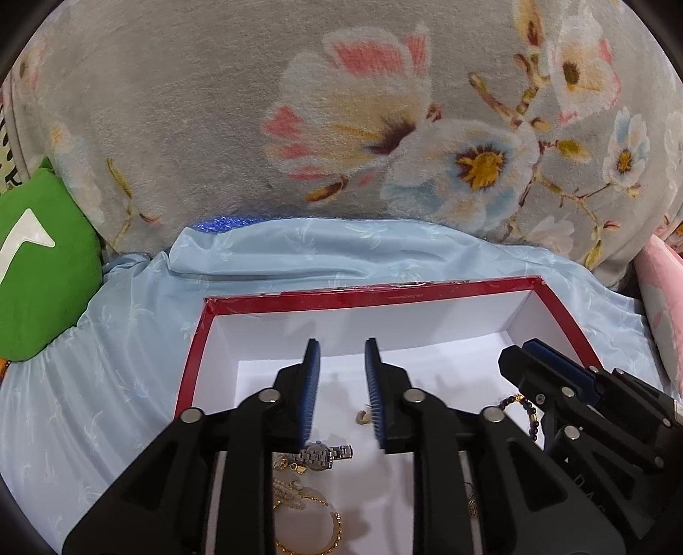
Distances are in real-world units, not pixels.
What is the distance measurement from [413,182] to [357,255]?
0.11m

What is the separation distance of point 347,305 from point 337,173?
0.16 meters

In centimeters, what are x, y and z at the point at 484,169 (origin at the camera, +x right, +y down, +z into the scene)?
(17.7, -13.4, 27.2)

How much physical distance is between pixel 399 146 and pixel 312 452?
30.3cm

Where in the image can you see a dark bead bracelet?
(527,410)

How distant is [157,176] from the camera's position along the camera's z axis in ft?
0.84

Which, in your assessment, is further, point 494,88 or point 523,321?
point 523,321

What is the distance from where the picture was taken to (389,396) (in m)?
0.08

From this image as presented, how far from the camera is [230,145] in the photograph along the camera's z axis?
0.25 meters

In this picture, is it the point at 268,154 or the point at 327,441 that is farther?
the point at 268,154

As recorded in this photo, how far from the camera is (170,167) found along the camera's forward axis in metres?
0.25

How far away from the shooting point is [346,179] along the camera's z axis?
0.29 meters

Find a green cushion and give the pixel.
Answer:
[38,265]

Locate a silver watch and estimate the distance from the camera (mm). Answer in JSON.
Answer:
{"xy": [324, 454], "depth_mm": 161}

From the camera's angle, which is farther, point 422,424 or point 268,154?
point 268,154

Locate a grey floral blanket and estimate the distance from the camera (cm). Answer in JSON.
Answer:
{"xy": [342, 120], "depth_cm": 23.5}

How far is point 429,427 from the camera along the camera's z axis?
6.4cm

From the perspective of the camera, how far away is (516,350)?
0.11 metres

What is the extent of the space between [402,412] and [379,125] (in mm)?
261

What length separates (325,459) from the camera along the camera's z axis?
15.8 centimetres

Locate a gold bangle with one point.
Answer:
(311, 525)

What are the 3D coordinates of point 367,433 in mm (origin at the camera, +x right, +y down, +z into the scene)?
(22, 132, 194)

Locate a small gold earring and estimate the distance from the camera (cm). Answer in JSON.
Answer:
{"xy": [363, 417], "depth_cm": 20.4}
